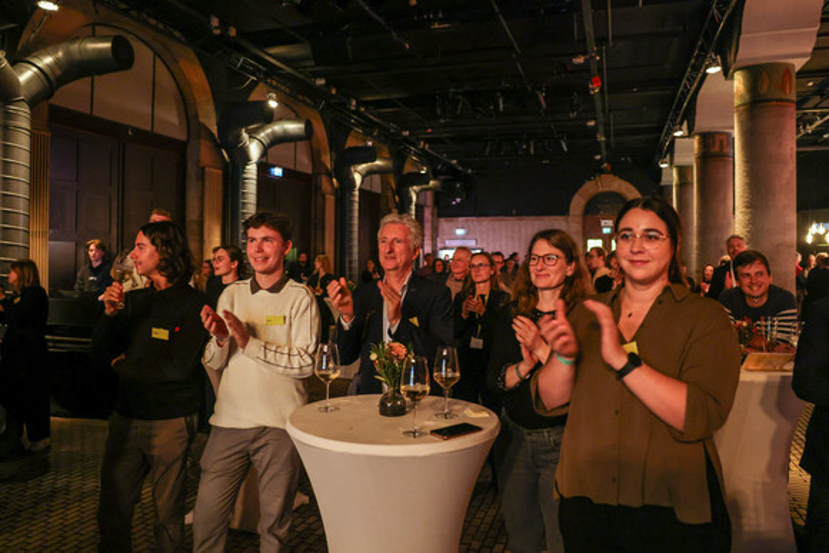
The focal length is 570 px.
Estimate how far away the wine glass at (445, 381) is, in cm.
200.4
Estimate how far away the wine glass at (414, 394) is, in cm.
194.2
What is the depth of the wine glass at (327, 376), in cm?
211.3
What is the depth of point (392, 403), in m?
2.12
